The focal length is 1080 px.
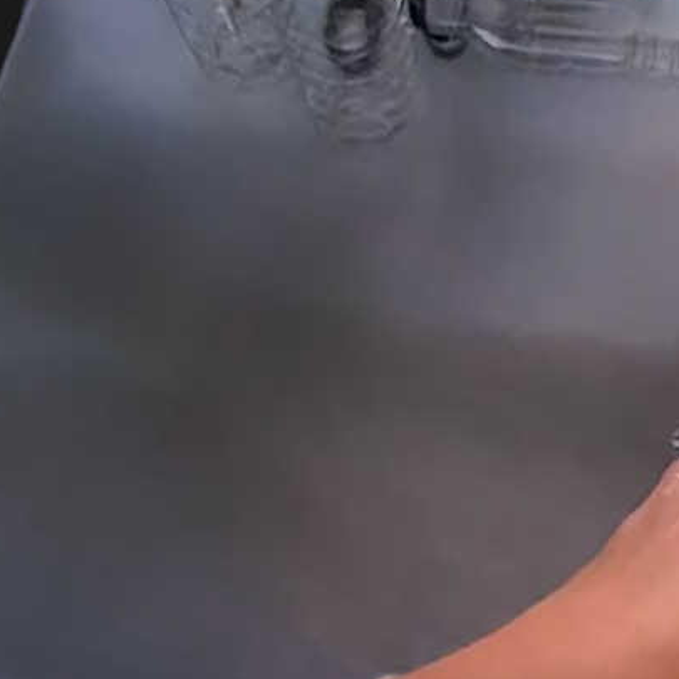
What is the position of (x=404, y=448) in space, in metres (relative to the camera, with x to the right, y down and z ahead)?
(0.036, 0.058, 0.572)

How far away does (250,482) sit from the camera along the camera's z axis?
565 millimetres

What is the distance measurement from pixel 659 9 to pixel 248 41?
21.9 cm

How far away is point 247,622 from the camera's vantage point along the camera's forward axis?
0.540 meters

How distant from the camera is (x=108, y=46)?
59.7 cm

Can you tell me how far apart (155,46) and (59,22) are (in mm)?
53

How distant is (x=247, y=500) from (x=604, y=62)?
11.76 inches

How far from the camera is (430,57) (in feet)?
1.981

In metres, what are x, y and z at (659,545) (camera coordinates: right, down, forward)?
(0.107, 0.069, 0.346)

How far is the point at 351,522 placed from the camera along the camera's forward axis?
56.1 cm

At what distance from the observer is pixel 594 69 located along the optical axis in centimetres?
57.9

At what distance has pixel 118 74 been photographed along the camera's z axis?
59.8 centimetres

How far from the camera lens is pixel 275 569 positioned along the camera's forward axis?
55.1cm

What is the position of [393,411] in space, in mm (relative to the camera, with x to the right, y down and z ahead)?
(30, 39, 577)

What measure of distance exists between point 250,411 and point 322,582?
0.096 metres

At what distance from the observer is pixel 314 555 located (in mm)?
554
